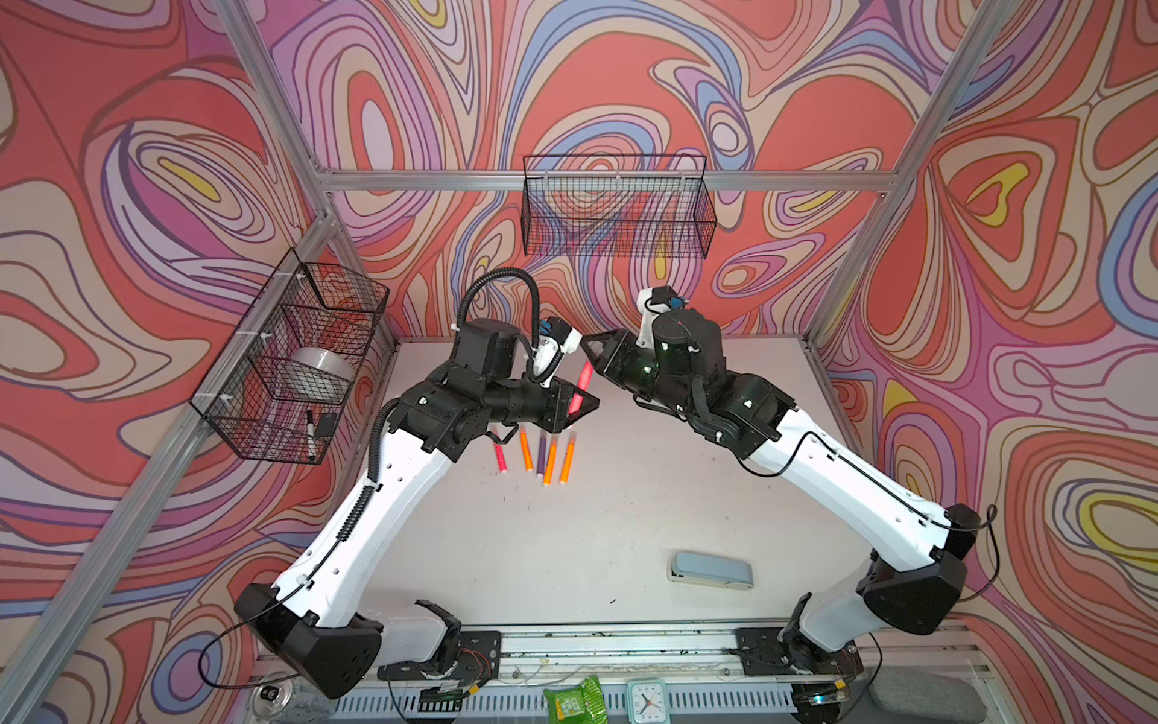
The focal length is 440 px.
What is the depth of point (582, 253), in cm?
109.4
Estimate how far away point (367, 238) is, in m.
1.026
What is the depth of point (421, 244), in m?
1.051
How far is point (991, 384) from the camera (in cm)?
72.8
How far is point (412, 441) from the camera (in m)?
0.445
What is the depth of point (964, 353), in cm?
77.5
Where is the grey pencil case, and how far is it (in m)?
(707, 569), 0.799 m
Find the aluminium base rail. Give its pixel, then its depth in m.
(702, 669), 0.734 m
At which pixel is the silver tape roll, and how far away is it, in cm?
(321, 373), 71.3 cm
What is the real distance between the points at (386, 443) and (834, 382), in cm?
116.9
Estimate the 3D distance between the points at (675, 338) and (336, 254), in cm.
90.1
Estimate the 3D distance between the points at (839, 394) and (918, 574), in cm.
85.9
